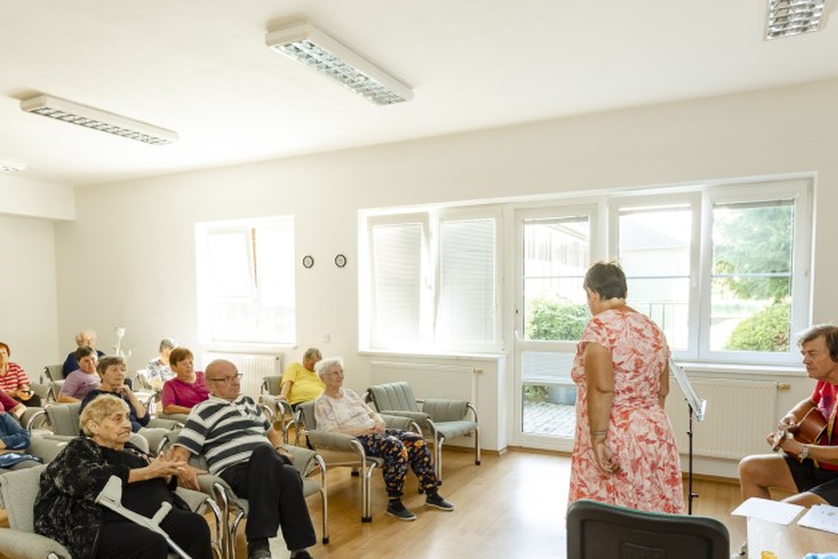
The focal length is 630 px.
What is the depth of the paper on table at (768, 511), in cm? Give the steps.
Opposite edges: (738, 506), (801, 516)
Physical span ≈ 24.5 cm
Span in pixels = sqrt((801 - 738)^2 + (516 - 506)^2) = 64 px
Depth = focal length * physical span / span in pixels = 630 * 24.5 / 64 = 241.2 cm
